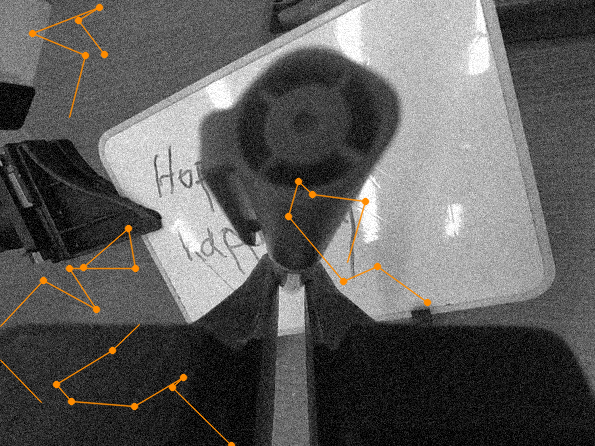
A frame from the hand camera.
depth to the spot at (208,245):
30.3cm
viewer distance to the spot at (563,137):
27.0cm
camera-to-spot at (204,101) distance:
25.5cm
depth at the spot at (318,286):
10.7cm
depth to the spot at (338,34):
21.3cm
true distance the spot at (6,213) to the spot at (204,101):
18.4cm
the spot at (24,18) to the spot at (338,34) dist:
77.6cm
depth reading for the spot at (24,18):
68.8cm
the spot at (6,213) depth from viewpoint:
28.4cm
